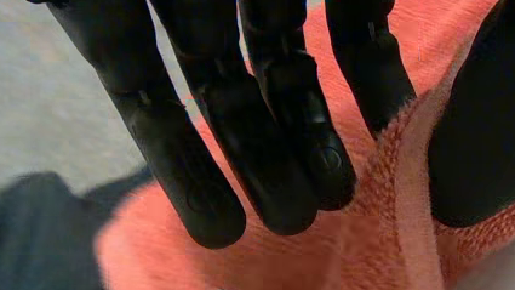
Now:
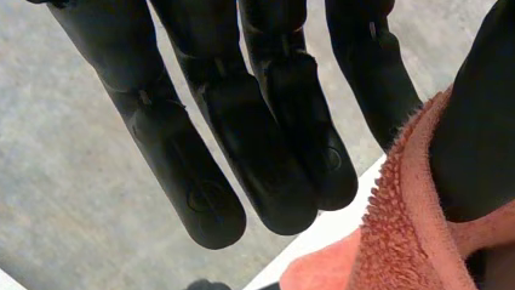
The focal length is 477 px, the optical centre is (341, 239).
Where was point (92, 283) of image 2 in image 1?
out of view
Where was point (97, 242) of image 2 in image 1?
out of view
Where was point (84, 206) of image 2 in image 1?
out of view
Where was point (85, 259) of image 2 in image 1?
out of view
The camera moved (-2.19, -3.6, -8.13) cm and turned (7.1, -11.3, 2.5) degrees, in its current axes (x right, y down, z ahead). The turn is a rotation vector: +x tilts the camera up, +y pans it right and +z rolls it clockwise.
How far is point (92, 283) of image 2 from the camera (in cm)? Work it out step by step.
Same point in image 1: out of view, so can't triangulate
Depth ≈ 62.4 cm
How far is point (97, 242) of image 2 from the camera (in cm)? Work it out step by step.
Same point in image 1: out of view, so can't triangulate
Depth ≈ 61.7 cm
